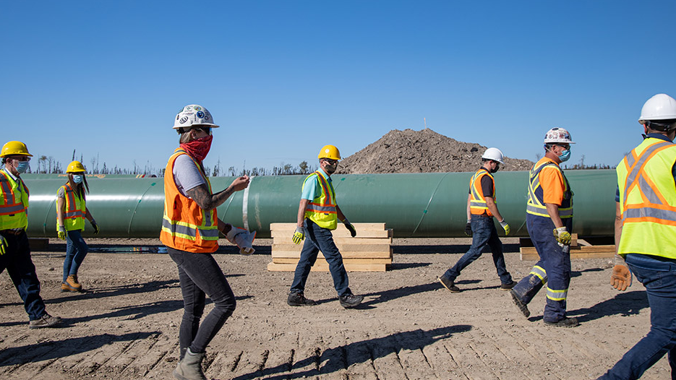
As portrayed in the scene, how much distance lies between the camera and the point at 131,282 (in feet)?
26.5

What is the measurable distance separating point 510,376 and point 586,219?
7.51m

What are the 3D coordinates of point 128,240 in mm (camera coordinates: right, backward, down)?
(-5568, -13778, 1360)

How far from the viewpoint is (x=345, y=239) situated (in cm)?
891

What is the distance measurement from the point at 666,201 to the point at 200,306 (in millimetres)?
3071

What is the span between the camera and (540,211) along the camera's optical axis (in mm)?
5075

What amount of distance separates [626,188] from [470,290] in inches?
164

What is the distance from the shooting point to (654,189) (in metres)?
3.00

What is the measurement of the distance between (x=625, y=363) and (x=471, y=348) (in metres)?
1.68

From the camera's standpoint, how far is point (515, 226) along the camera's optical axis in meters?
10.4

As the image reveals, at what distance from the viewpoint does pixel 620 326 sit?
5.07 metres

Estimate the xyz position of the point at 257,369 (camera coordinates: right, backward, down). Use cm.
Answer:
(-63, -406, 142)

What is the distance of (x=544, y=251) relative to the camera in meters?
5.07

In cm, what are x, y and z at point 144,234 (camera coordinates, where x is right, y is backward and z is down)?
(-429, -1153, 99)

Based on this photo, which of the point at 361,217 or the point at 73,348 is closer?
the point at 73,348

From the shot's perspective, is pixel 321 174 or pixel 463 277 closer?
pixel 321 174

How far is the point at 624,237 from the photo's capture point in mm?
3100

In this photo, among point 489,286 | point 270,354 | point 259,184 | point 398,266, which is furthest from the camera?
point 259,184

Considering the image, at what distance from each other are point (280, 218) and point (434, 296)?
4790mm

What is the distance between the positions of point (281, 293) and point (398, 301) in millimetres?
1651

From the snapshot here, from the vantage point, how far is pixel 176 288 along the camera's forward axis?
7.54 meters

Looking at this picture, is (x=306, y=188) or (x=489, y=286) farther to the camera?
(x=489, y=286)

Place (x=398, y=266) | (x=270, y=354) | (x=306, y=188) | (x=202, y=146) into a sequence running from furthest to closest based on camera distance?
(x=398, y=266) > (x=306, y=188) > (x=270, y=354) > (x=202, y=146)
